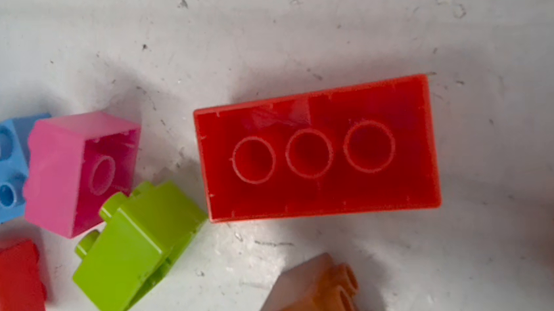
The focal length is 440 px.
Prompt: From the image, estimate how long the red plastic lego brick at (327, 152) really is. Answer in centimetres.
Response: 6.3

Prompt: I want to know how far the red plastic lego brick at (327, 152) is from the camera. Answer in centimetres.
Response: 12.0

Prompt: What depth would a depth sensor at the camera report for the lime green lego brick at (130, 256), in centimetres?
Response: 12.9

